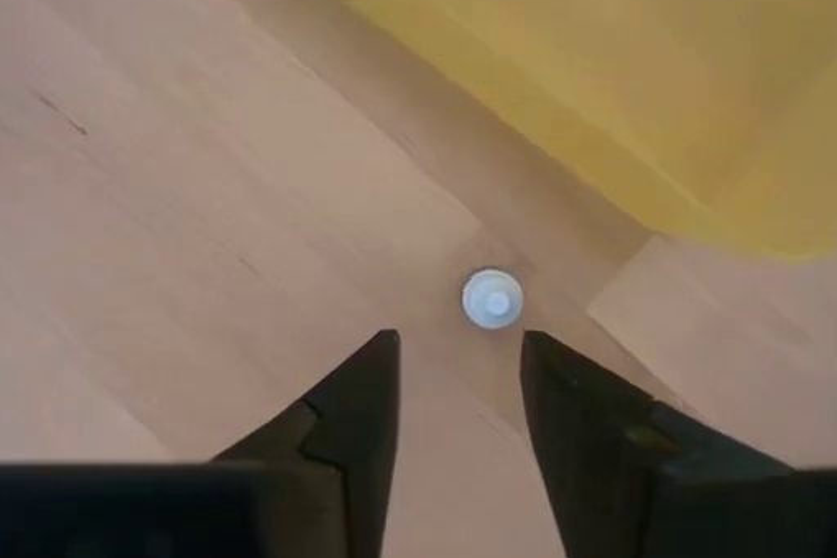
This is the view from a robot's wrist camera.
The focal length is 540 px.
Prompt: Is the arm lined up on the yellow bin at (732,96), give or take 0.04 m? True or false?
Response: False.

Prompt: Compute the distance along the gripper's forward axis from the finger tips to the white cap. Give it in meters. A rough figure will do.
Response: 0.07 m more.

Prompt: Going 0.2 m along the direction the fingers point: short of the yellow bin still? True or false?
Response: False.

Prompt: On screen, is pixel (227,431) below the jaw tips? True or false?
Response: True.

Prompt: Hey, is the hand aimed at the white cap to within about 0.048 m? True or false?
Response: True.

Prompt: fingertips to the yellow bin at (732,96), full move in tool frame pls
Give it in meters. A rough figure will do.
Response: You'd move 0.10 m to the right, 0.05 m up and 0.10 m forward.

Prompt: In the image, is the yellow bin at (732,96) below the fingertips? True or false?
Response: False.

